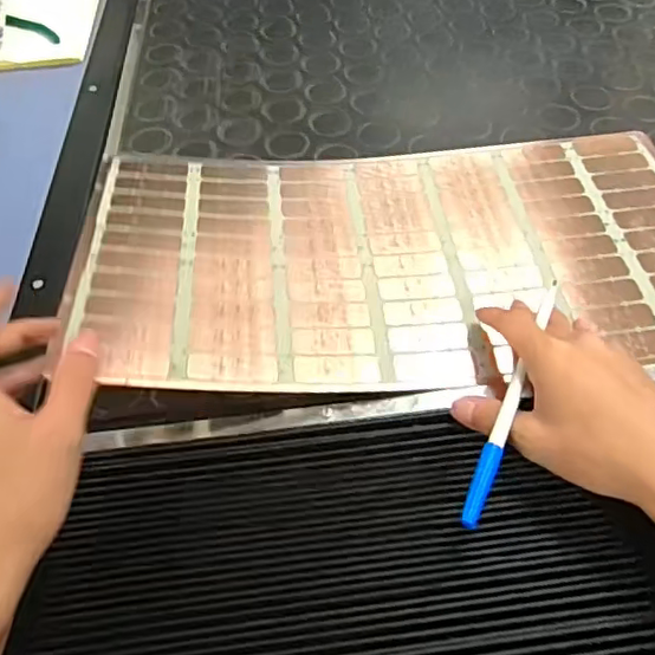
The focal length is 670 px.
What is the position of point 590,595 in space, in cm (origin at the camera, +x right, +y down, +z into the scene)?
(14.9, 14.8, 39.8)

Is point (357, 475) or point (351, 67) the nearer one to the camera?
point (357, 475)

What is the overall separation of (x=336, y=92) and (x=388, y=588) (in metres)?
0.478

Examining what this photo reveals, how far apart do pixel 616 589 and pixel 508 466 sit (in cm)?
8.4

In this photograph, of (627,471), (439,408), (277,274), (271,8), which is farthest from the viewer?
(271,8)

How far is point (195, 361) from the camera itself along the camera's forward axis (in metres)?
0.442

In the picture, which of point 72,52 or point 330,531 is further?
point 72,52

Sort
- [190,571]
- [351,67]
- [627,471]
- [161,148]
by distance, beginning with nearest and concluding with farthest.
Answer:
[627,471] → [190,571] → [161,148] → [351,67]

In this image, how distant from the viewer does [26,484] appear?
12.92 inches

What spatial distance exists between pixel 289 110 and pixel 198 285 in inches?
10.40

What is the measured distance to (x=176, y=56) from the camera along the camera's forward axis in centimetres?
74.1

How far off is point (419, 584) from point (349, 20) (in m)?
0.631

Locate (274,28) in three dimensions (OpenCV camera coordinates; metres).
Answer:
(-0.064, -0.359, 0.763)

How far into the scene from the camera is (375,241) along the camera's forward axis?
54.6cm

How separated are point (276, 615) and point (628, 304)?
32.2 centimetres

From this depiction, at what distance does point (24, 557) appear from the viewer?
0.323 meters

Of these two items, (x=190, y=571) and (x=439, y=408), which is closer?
(x=190, y=571)

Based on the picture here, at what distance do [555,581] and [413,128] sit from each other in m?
0.414

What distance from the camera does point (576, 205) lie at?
557 mm

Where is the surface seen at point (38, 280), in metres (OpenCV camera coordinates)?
(-0.232, -0.039, 0.546)

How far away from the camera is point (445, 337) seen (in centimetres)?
48.7

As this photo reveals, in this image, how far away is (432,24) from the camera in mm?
754

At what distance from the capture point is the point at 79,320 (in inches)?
17.46
